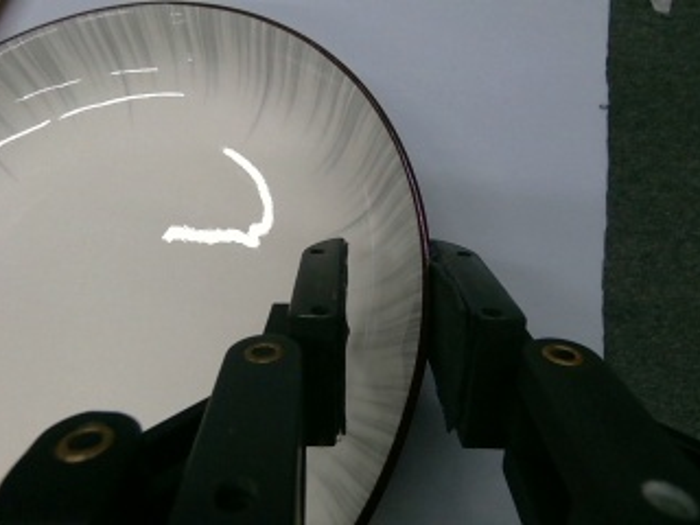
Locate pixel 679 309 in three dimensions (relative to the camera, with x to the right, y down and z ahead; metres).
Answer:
(0.505, 0.072, 0.730)

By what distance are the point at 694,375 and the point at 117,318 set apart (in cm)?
81.4

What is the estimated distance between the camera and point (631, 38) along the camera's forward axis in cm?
90.9

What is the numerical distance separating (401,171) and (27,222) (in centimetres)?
12.9

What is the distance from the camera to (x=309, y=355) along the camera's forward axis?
0.262 ft

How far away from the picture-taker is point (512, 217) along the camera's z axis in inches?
5.42

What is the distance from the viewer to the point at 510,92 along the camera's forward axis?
153 mm

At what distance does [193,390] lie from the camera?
0.127 metres

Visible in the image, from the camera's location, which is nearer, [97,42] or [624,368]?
[97,42]

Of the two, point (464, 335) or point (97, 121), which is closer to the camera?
point (464, 335)

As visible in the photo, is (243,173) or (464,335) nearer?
(464,335)

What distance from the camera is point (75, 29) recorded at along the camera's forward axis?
14.7 cm

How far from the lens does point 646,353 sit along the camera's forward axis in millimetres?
717

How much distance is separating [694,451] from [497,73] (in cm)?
13.0

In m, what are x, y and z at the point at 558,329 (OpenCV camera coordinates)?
(0.055, 0.017, 0.124)

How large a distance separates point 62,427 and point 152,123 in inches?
4.58

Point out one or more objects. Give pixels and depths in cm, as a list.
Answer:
- plate [121, 272]: 14.7 cm

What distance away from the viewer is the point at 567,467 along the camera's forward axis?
0.171ft
